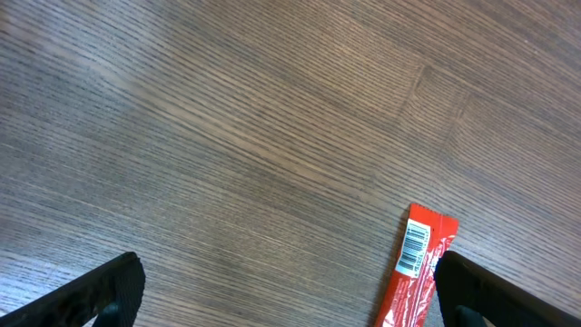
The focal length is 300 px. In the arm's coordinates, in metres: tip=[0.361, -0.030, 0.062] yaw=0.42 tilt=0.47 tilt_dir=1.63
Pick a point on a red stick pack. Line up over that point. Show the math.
Red stick pack: pixel (432, 228)
Going straight down, the gripper lands at: (267, 220)
Offset right in the image ≈ 0.102 m
Offset up in the image ≈ -0.007 m
Image right, in the arm's axes = (cos(yaw), sin(yaw)) = (cos(0.42), sin(0.42)) = (0.913, 0.408)
Image up, in the arm's axes = (-sin(yaw), cos(yaw)) = (-0.408, 0.913)
Move = offset right * image right + offset up * image up = 0.102 * (0.913, 0.408) + (-0.007) * (-0.408, 0.913) = (0.096, 0.035) m
Target = tip + move = (0.361, -0.030) + (0.096, 0.035) = (0.457, 0.005) m
Distance to move = sqrt(0.096^2 + 0.035^2) = 0.102 m
Lined up to begin with (within 0.02 m)? 0.102 >= 0.02, so no
